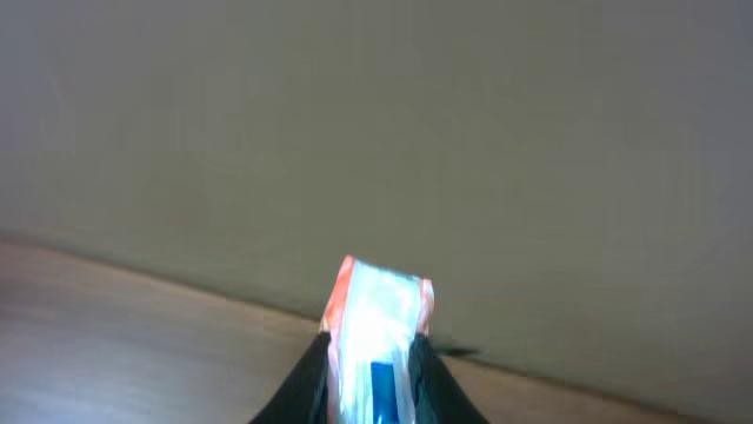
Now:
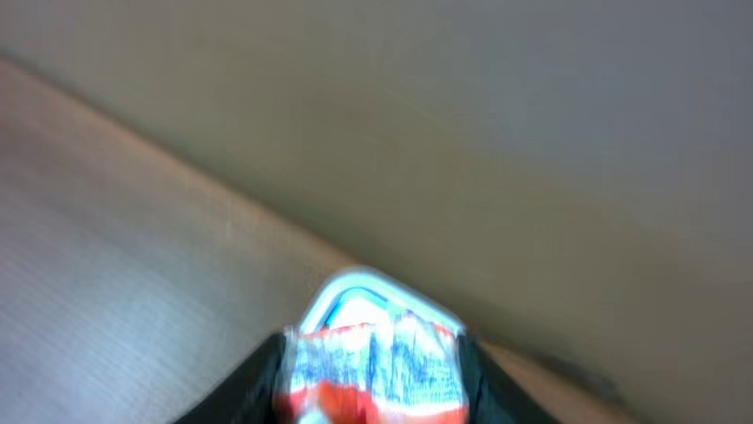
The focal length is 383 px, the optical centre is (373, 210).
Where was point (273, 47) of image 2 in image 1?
[274, 231]
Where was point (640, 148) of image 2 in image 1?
[448, 258]
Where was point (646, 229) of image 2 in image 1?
[461, 285]
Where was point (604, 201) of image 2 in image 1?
[442, 277]
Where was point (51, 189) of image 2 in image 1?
[117, 335]
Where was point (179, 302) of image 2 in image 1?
[237, 382]
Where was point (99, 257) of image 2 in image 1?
[174, 370]
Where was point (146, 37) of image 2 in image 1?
[179, 227]
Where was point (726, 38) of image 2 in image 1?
[458, 226]
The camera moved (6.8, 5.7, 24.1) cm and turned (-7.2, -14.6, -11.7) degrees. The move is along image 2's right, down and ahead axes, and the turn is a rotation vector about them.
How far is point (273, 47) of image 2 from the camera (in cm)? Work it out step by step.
Match in image 1: (274, 231)
Lens distortion: small
Corrected for the turn = (274, 231) rotated by (7.2, 14.6, 11.7) degrees = (376, 173)
Shift in y = 173 − 47 = 126 px
Pixels from centre = 173 − 210 = -37 px
Depth = (focal length × move down − pixels from centre × move ahead) / shift = (383 × 5.7 − (-37) × 24.1) / 126 = (2183.1 − (-891.7)) / 126 = 3074.8 / 126 = 24.4 cm
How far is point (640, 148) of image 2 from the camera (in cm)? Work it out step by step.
Match in image 1: (448, 258)
Lens distortion: small
Corrected for the turn = (448, 258) rotated by (7.2, 14.6, 11.7) degrees = (547, 237)
Shift in x = 547 − 640 = -93 px
Pixels from centre = 547 − 373 = 174 px
Depth = (focal length × move right − pixels from centre × move ahead) / shift = (383 × 6.8 − 174 × 24.1) / (-93) = (2604.4 − 4193.4) / (-93) = -1589 / (-93) = 17.1 cm
